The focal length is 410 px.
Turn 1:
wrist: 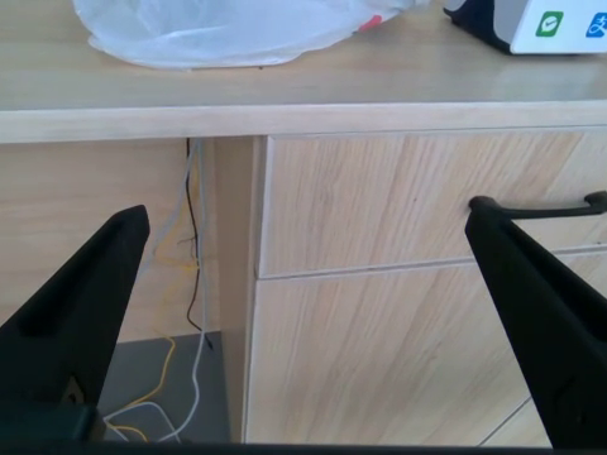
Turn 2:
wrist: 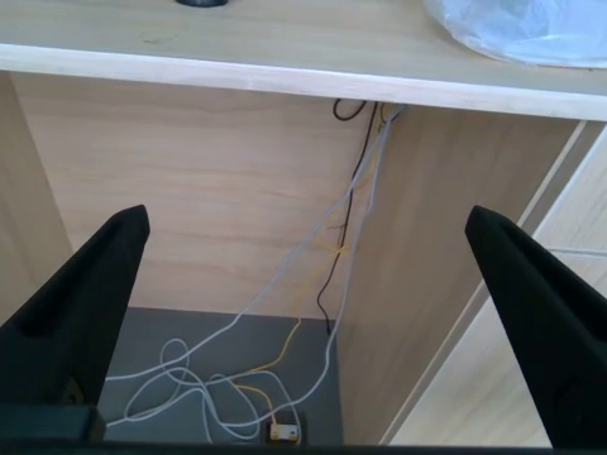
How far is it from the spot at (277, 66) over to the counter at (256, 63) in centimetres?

1.5 cm.

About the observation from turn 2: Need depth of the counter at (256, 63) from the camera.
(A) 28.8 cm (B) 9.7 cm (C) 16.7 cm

A

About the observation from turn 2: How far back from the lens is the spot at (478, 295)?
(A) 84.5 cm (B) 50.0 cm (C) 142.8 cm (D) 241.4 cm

B

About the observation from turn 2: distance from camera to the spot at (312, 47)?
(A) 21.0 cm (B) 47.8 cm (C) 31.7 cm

C

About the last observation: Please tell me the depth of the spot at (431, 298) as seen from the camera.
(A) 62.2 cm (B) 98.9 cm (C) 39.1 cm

A

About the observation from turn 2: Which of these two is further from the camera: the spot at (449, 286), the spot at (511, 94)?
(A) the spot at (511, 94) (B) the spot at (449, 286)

B

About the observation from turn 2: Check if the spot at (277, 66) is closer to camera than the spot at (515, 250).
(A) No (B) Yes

A

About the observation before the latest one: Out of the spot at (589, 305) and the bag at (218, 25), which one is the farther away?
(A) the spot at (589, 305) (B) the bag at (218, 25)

B

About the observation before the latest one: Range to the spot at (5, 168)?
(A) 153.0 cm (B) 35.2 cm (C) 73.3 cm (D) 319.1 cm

C

